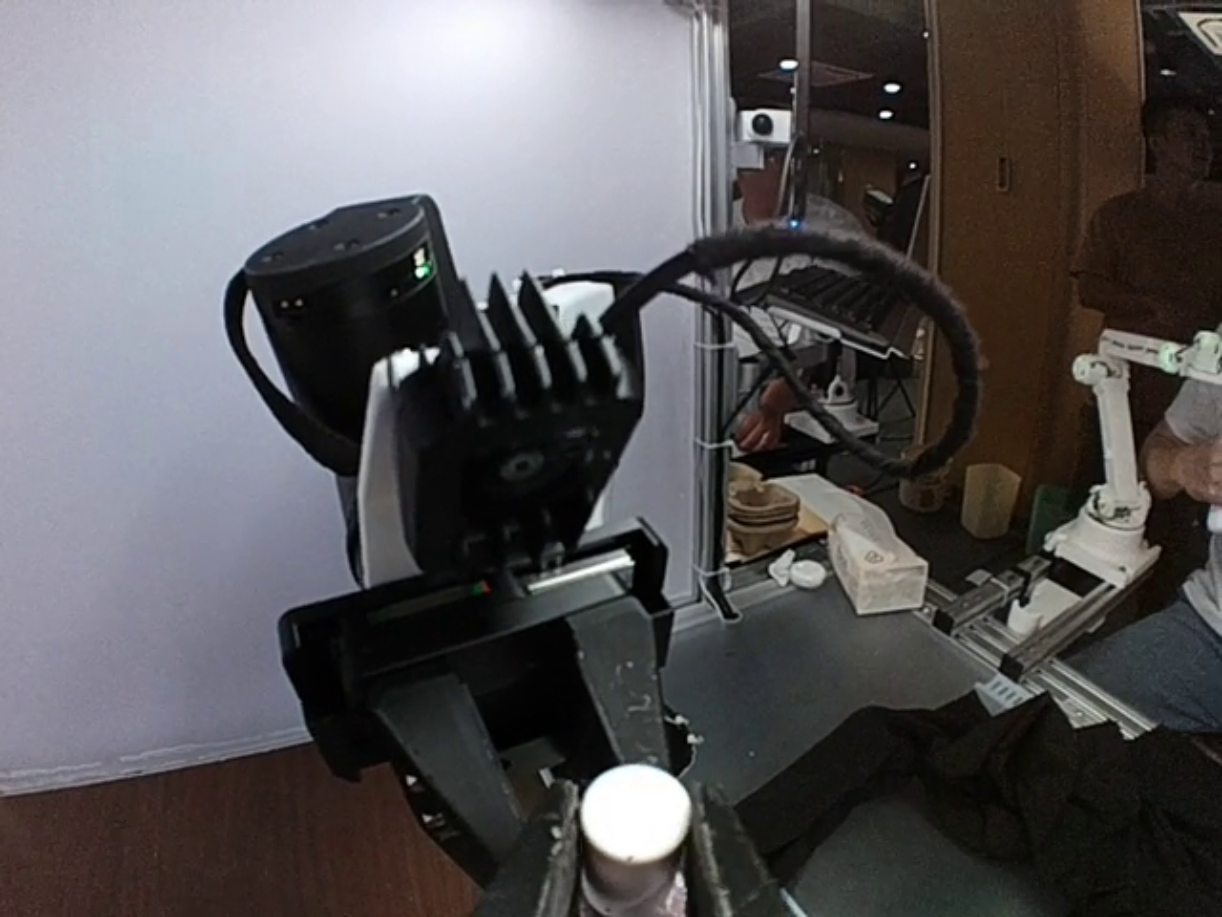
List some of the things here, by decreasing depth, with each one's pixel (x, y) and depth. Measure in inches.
1. white plastic object: [991, 491]; 92.9 in
2. white plastic object: [781, 570]; 33.6 in
3. white plastic object: [806, 575]; 33.0 in
4. white tissue box: [877, 570]; 29.1 in
5. white plastic object: [1117, 554]; 28.7 in
6. white plastic object: [1022, 621]; 27.6 in
7. black keyboard: [869, 316]; 25.1 in
8. white plastic object: [999, 694]; 23.7 in
9. white camera: [764, 127]; 23.5 in
10. black cloth: [1119, 828]; 14.2 in

